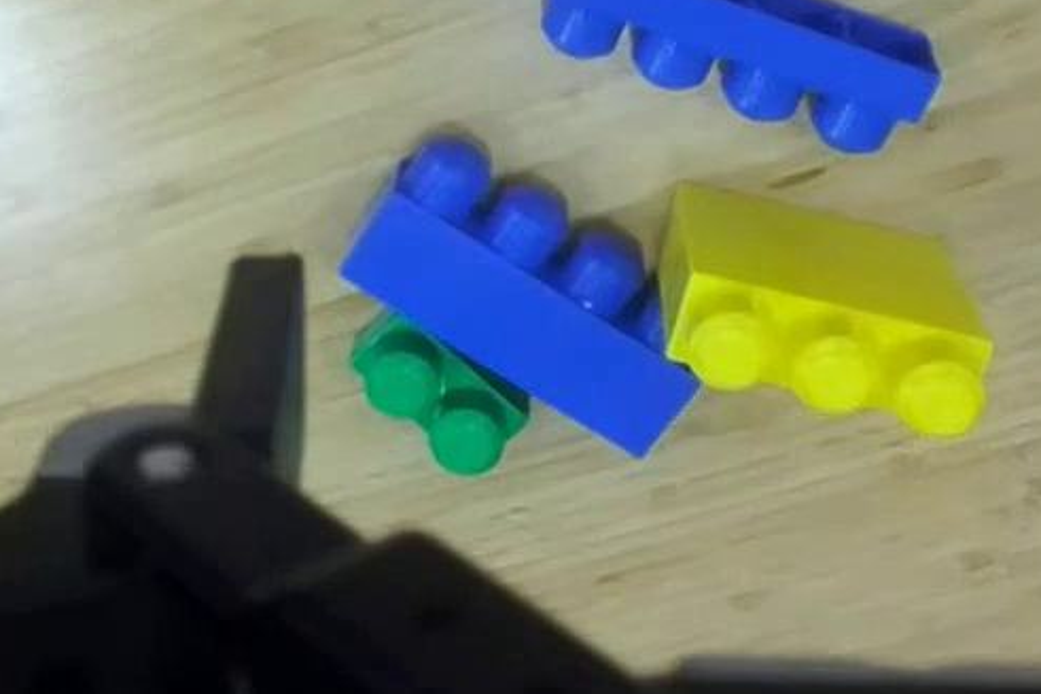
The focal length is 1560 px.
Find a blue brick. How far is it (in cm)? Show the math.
Location: (526, 289)
Endpoints: (379, 197), (697, 390)
Apparent span = √((697 − 379)² + (390 − 197)²) = 372 px
Actual span ≈ 12.9 cm
Depth = focal length × actual span / apparent span = 1560 × 12.9 / 372 = 54.1 cm
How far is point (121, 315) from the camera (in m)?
0.58
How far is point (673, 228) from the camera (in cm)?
53.4
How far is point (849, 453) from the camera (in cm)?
58.4
